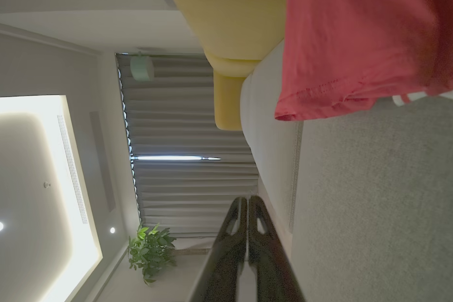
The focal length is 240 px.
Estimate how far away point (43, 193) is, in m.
2.451
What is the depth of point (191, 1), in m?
0.547
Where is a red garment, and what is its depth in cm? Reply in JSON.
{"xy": [384, 43], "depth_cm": 11.7}
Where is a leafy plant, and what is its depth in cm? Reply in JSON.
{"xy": [150, 246], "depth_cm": 333.5}
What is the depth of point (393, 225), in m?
0.164
